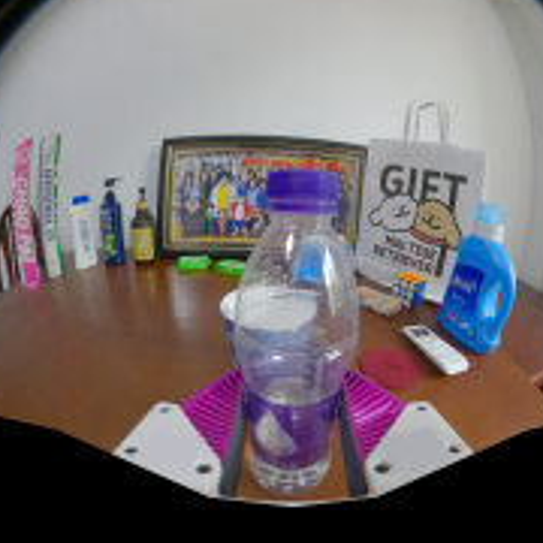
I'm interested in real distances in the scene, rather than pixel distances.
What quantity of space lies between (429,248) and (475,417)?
0.373m

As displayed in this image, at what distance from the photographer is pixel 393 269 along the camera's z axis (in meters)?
0.564

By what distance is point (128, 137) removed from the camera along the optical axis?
0.677m

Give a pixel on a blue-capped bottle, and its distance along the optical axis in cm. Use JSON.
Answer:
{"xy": [110, 224], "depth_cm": 60.2}

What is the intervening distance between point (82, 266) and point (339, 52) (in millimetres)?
1028

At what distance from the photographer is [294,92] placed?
668 millimetres

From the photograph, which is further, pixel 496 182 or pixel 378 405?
pixel 496 182

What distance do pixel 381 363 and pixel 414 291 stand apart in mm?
217

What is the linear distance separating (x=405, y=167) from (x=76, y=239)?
850 millimetres

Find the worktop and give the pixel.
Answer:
(76, 354)

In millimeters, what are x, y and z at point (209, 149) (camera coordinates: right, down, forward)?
(-181, -343, 676)

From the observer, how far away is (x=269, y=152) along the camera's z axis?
27.04 inches

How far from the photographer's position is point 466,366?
0.270 metres

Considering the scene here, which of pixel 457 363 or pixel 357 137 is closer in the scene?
pixel 457 363

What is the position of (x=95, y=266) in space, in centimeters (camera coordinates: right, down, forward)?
(-50.5, -1.0, 62.4)

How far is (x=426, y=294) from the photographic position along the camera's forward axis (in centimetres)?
50.1

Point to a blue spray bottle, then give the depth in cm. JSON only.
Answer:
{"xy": [481, 285], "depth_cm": 32.0}

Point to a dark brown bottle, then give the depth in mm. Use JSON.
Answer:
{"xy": [143, 227], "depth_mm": 626}

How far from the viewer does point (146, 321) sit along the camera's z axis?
406 mm

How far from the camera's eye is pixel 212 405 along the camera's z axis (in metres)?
0.101

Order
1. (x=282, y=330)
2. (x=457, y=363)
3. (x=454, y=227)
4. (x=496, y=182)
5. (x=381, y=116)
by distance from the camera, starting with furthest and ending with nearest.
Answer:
(x=496, y=182)
(x=381, y=116)
(x=454, y=227)
(x=457, y=363)
(x=282, y=330)

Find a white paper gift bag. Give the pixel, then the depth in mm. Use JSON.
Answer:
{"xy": [426, 209], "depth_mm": 476}
